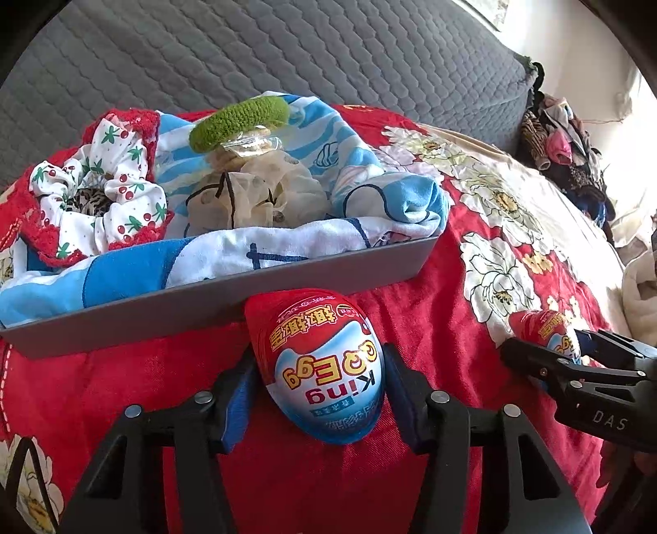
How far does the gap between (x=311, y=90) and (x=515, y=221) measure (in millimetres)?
505

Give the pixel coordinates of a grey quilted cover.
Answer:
(288, 54)

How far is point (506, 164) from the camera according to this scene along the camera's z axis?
1.850 ft

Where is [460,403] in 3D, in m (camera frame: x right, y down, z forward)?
(0.045, 0.041, 0.069)

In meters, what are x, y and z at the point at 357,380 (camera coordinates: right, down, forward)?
(0.011, 0.034, 0.084)

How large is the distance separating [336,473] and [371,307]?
0.091 meters

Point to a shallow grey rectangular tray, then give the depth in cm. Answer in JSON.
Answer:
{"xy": [370, 267], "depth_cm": 13.3}

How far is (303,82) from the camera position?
0.442 m

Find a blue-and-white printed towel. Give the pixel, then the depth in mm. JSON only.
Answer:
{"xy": [390, 193], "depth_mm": 118}

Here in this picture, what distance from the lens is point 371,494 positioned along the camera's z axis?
0.080 metres

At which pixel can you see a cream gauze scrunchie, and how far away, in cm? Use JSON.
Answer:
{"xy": [263, 197], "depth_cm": 13.1}

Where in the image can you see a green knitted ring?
(242, 119)

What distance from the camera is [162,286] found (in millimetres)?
96

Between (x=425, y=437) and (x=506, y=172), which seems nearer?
(x=425, y=437)

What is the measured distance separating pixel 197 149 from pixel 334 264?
11.8 centimetres

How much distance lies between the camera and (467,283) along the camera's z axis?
16.0 cm

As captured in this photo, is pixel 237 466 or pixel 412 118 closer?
pixel 237 466

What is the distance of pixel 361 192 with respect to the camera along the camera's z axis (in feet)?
0.435

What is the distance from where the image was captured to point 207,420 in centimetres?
6.5

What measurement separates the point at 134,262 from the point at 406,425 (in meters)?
0.128

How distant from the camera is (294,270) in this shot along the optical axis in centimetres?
11.3

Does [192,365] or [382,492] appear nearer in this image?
[382,492]
